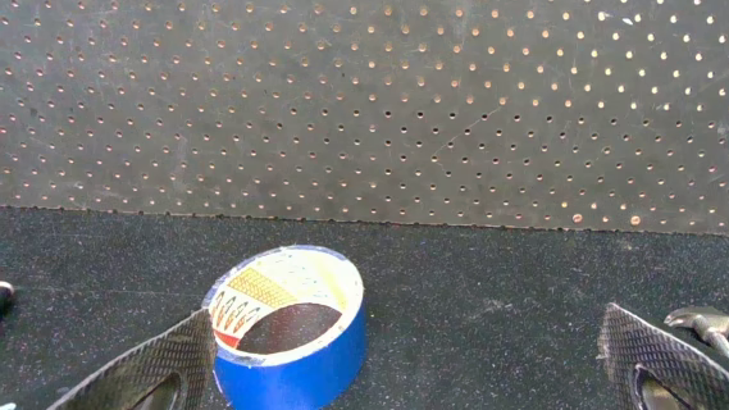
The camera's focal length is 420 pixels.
Prompt: Going by the picture from the wrist, should the gripper shift up or shift down to point at the hammer at <712, 324>?
Response: Go down.

Prompt: Distance from the end of the fingers to the pegboard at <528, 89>, please. Roughly is fine.
Response: About 10 in from the pegboard.

Prompt: Along the gripper's forward direction, how far do the fingertips have left to the hammer at <712, 324>? Roughly is fine.
Response: 5 in forward.

Prompt: How distant is the tape roll from the gripper fingertips? Roughly is fine.
Response: Around 8 in to the tape roll.

